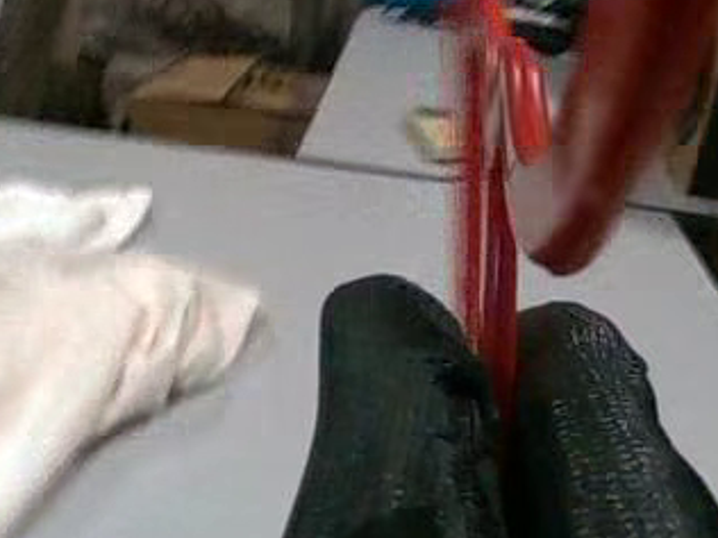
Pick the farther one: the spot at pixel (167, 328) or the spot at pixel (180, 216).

the spot at pixel (180, 216)

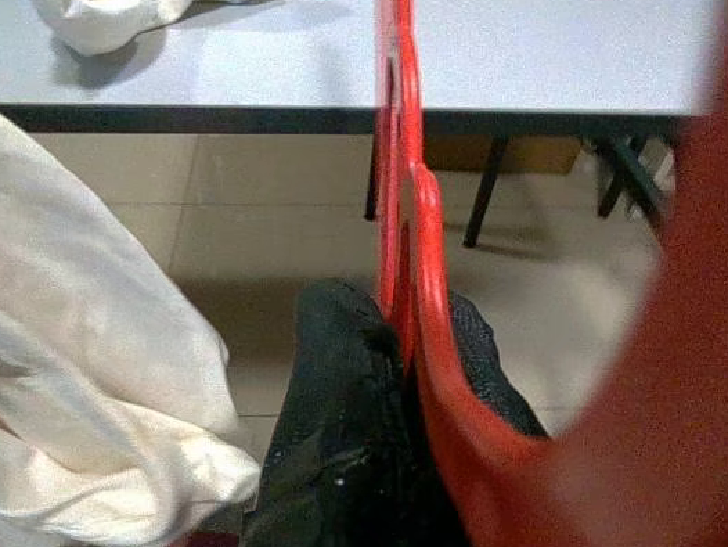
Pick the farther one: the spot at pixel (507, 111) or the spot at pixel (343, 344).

the spot at pixel (507, 111)

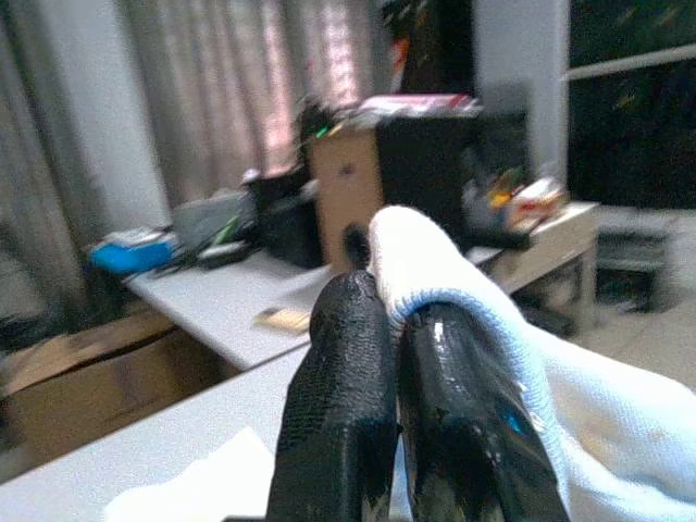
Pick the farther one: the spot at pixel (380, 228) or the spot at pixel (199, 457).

the spot at pixel (199, 457)

